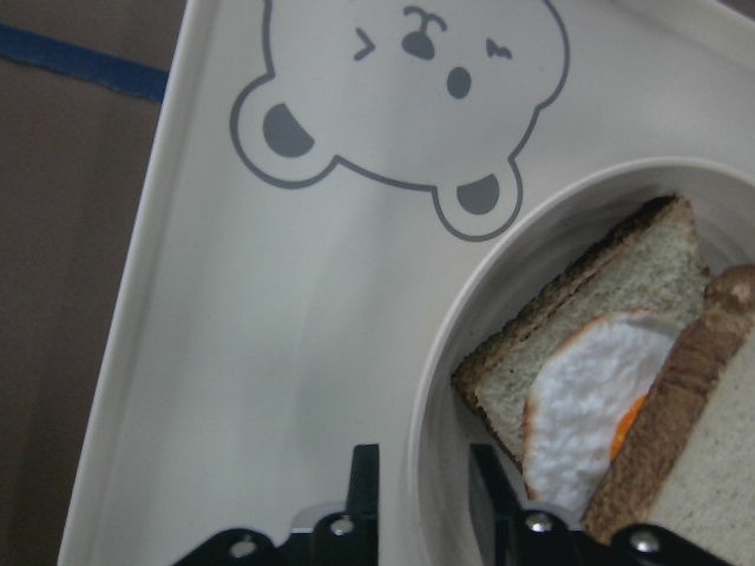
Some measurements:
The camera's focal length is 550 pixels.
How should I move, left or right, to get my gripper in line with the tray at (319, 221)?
Left, I think.
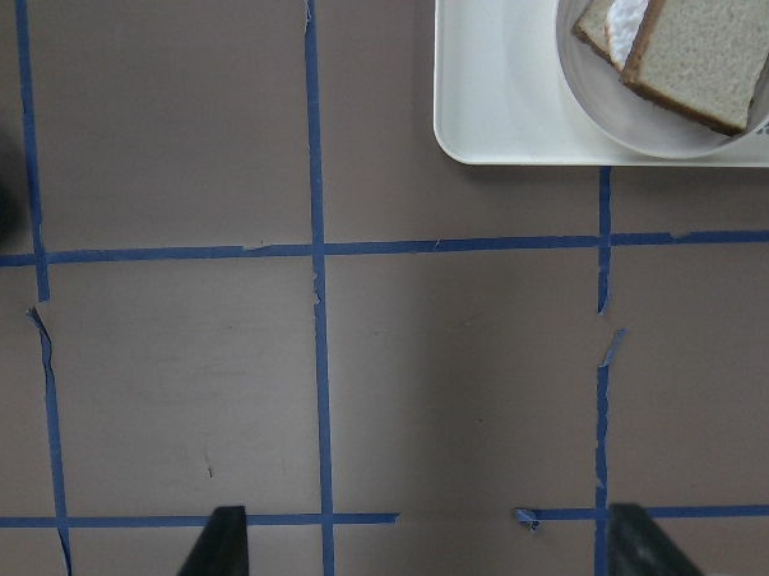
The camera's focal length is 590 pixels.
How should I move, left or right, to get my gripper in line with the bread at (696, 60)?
Right, I think.
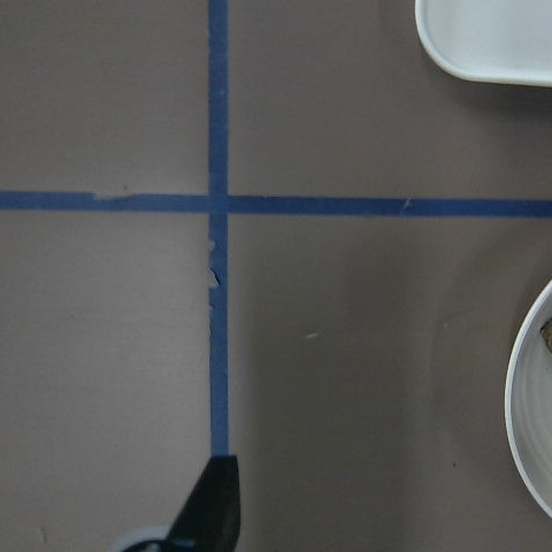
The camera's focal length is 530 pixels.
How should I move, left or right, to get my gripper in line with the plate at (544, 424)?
Right, I think.
